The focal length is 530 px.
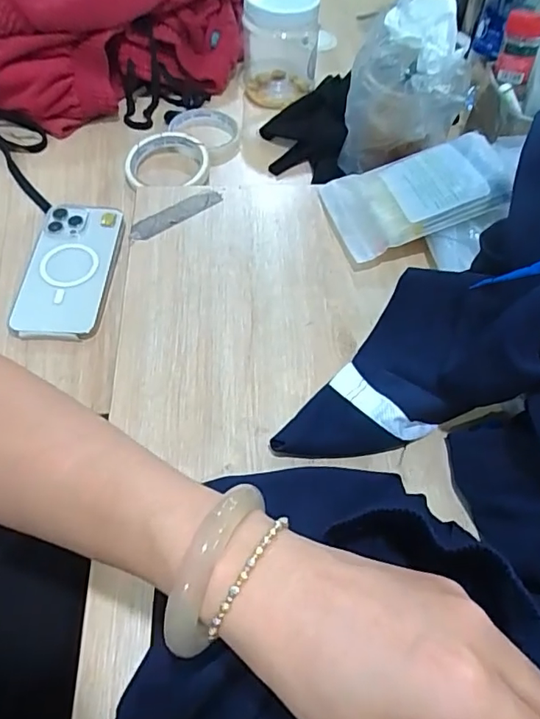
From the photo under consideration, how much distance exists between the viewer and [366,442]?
0.389 m

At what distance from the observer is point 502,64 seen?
0.573m

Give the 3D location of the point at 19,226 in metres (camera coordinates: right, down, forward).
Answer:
(-0.262, -0.140, 0.565)

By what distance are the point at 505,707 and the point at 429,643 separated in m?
0.029

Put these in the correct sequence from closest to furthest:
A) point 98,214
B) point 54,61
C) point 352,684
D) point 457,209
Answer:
point 352,684 → point 457,209 → point 98,214 → point 54,61

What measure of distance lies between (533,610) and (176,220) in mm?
431

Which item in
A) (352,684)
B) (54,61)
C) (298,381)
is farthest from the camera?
(54,61)

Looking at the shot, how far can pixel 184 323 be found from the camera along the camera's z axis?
0.453m

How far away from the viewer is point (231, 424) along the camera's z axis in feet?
1.329

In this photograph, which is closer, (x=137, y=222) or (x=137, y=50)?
(x=137, y=222)

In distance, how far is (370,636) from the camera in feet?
0.586

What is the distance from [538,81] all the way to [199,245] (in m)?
0.407

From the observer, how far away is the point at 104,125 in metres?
0.656

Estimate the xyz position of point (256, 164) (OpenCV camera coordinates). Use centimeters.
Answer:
(-1.6, -24.1, 64.3)

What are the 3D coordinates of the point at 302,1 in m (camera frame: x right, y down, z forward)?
(0.037, -0.414, 0.594)

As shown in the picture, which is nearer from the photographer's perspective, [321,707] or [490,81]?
[321,707]

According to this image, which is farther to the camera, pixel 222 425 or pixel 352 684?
pixel 222 425

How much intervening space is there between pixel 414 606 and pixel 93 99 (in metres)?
0.677

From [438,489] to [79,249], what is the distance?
406 mm

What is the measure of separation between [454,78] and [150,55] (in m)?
0.400

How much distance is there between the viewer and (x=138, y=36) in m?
0.654

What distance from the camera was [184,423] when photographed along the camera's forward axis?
40.6 centimetres

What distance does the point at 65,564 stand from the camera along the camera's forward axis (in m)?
0.414
